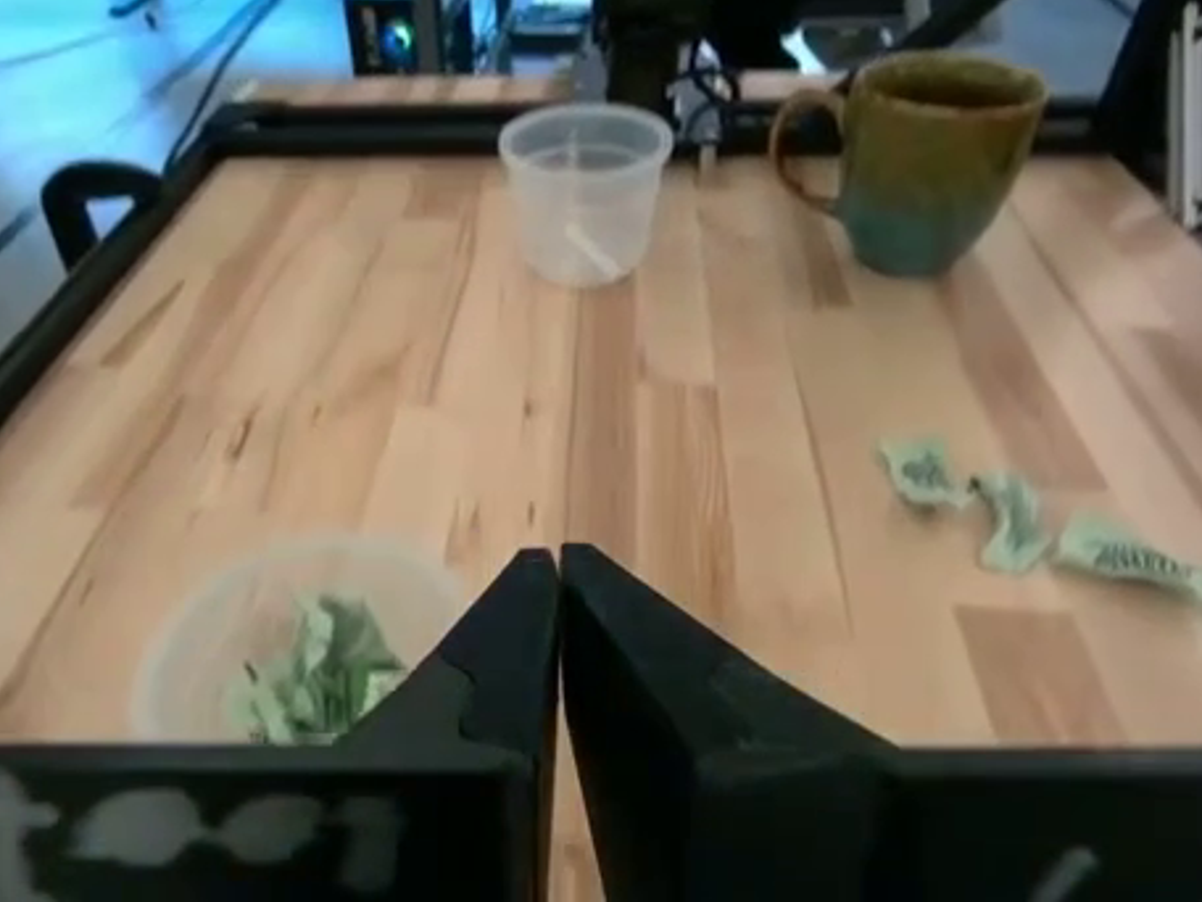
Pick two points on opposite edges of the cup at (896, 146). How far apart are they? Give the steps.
Real span: about 12.5 cm
Edge pixels: (849, 241), (943, 53)
Apparent span = sqrt((943 - 849)^2 + (241 - 53)^2) = 210 px
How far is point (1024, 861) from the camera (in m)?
0.036
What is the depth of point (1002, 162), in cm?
47.2
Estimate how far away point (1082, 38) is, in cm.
308.5
